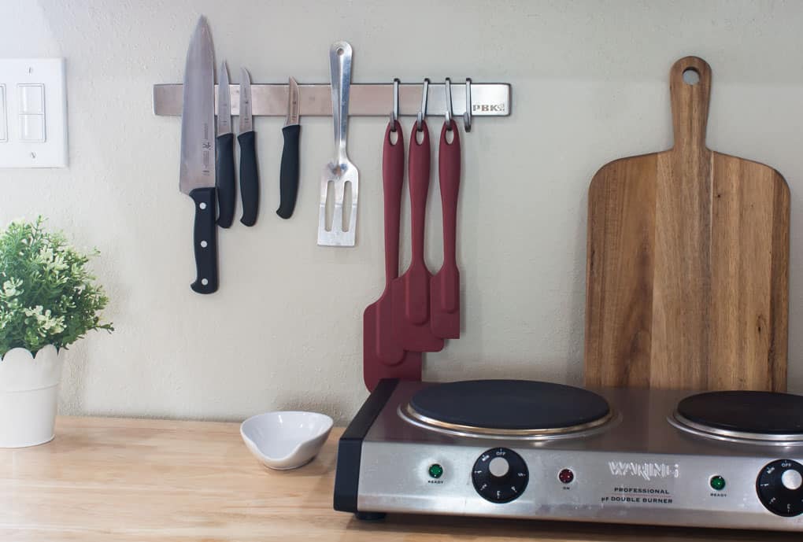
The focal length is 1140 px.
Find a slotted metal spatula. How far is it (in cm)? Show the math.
Position in the image: (340, 160)
Edge pixels: (337, 245), (342, 42)
Span in the image = sqrt((342 - 337)**2 + (245 - 42)**2) = 203 px
Real span ~ 23.2 cm
Depth = focal length * real span / span in the image = 1140 * 23.2 / 203 = 130.3 cm
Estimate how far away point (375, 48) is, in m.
1.296
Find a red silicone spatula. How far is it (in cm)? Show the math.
Position in the image: (382, 311)
Edge pixels: (371, 388), (396, 120)
Span in the image = sqrt((396 - 371)**2 + (388 - 120)**2) = 269 px
Real span ~ 30.3 cm
Depth = focal length * real span / span in the image = 1140 * 30.3 / 269 = 128.4 cm
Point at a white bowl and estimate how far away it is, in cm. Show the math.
Position in the image: (286, 437)
Edge pixels: (242, 440), (328, 433)
Span in the image = sqrt((328 - 242)**2 + (440 - 433)**2) = 86 px
Real span ~ 9.3 cm
Depth = focal length * real span / span in the image = 1140 * 9.3 / 86 = 123.3 cm
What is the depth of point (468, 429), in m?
1.044
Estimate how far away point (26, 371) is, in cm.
121.4
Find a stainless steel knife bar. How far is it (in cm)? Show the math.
Position in the image: (358, 99)
Edge pixels: (153, 99), (508, 99)
Span in the image = 508 - 153 = 355 px
Real span ~ 40.0 cm
Depth = focal length * real span / span in the image = 1140 * 40.0 / 355 = 128.5 cm
